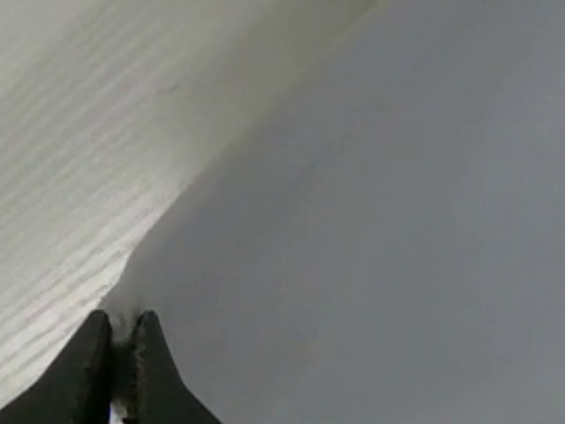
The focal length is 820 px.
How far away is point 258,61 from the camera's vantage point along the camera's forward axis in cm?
22.5

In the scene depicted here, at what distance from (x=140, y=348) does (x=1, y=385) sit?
0.140 metres

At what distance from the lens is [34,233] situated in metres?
0.232

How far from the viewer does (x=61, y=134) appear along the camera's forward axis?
228 millimetres

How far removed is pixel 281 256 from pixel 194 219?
0.026 meters

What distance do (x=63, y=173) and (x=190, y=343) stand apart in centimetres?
6.1

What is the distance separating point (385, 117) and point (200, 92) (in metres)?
0.050

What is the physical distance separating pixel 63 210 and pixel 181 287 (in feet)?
0.137

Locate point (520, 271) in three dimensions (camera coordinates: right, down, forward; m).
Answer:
(0.063, 0.016, 0.231)

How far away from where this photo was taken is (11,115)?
227mm

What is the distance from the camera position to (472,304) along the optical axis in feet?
0.759

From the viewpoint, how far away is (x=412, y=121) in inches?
8.83

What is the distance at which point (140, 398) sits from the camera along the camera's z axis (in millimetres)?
100

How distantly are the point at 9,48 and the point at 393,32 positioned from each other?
10.6cm

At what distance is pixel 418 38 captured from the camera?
22.4 centimetres

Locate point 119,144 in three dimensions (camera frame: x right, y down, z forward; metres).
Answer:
(-0.046, -0.019, 0.229)

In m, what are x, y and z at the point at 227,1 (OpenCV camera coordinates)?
(-0.015, -0.057, 0.223)

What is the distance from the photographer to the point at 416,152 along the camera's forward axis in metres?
0.225
